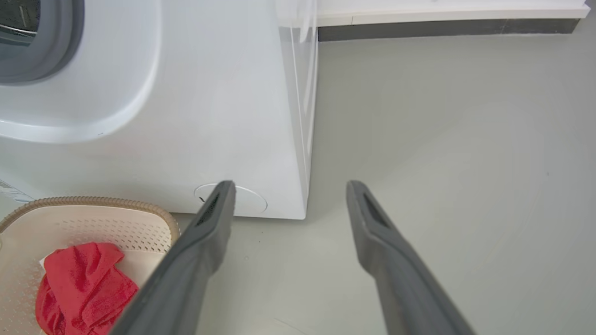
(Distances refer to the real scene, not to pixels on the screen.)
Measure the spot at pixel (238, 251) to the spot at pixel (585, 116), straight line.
About 761 millimeters
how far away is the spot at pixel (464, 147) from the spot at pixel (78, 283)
About 714 millimeters
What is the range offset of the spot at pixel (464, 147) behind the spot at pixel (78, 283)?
About 187 millimeters
